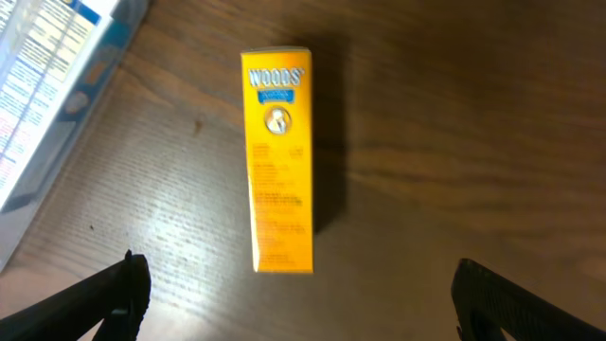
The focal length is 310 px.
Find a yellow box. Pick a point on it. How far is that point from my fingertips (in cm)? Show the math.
Where the fingertips would meet: at (299, 281), depth ≈ 9.5 cm
Yellow box: at (276, 66), depth ≈ 18.1 cm
Ahead = object depth − fingertip depth = 18.1 − 9.5 = 8.6 cm
Right of the fingertips ≈ -1.4 cm
Down from the fingertips ≈ -9.5 cm
Straight-line distance = √(ahead² + right² + down²) = √(8.6² + (-1.4)² + (-9.5)²) = 12.9 cm
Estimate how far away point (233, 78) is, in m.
0.24
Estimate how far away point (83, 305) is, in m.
0.07
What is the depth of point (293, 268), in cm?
20.6
